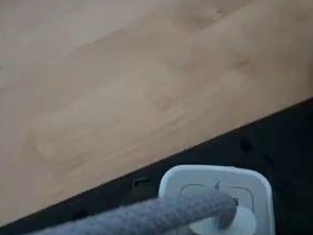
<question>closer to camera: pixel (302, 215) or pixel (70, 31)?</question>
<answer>Of pixel (302, 215) and pixel (70, 31), the lower depth value goes to pixel (302, 215).</answer>
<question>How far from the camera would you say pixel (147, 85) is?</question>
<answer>Pixel (147, 85) appears at a camera distance of 248 millimeters.</answer>
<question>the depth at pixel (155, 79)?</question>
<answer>In this image, the depth of pixel (155, 79) is roughly 252 millimeters.</answer>
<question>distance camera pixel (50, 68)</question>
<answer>The camera sees pixel (50, 68) at a depth of 259 millimeters.</answer>
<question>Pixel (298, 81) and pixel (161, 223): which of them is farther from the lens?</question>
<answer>Comparing pixel (161, 223) and pixel (298, 81), the more distant object is pixel (298, 81).</answer>
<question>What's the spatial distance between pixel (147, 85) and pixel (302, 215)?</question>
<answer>The distance from pixel (147, 85) to pixel (302, 215) is 182 millimeters.</answer>
